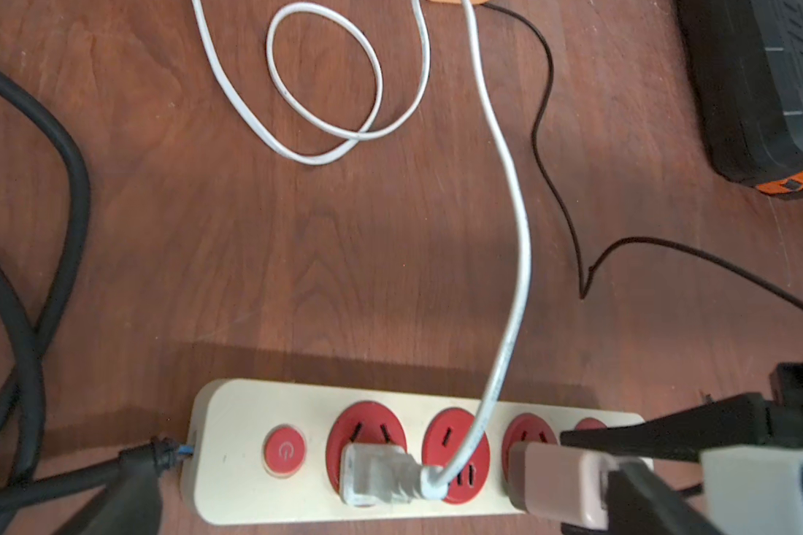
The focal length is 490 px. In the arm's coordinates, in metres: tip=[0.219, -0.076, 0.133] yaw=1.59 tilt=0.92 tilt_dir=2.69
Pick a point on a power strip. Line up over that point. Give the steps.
Power strip: at (258, 422)
Spot straight below the gripper: (250, 433)
Offset right in the picture: about 0.002 m
Offset up in the picture: about 0.004 m
Picture right, in the arm's axes = (cos(yaw), sin(yaw)) = (cos(1.59), sin(1.59)) = (-0.019, 1.000)
Picture up, in the arm's axes = (-sin(yaw), cos(yaw)) = (-1.000, -0.019)
Move = offset right * picture right + offset up * picture up = 0.002 * (-0.019, 1.000) + 0.004 * (-1.000, -0.019) = (-0.004, 0.002) m
Target = tip + move = (0.219, -0.076) + (-0.004, 0.002) = (0.215, -0.074) m
Length of the move = sqrt((-0.004)^2 + 0.002^2) = 0.004 m
Lined up before the move (within 0.02 m)? 0.004 < 0.02, so yes
